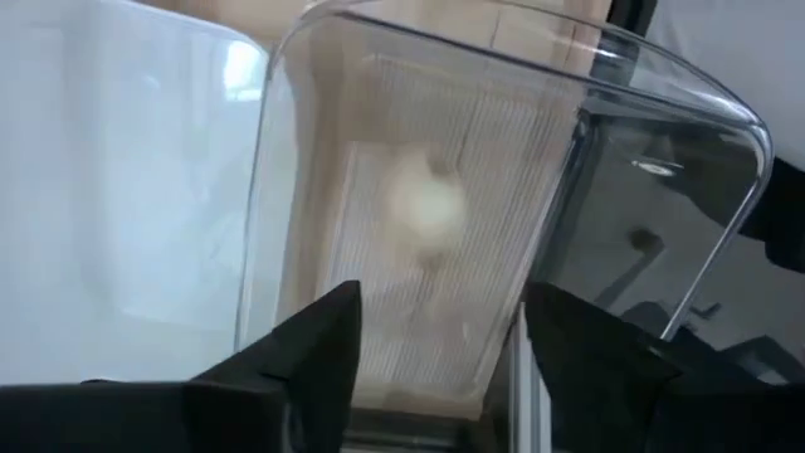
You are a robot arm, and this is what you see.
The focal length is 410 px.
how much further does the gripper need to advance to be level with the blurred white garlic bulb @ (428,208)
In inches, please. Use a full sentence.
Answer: The fingertips would come level with the blurred white garlic bulb @ (428,208) after a forward move of 5.3 inches.
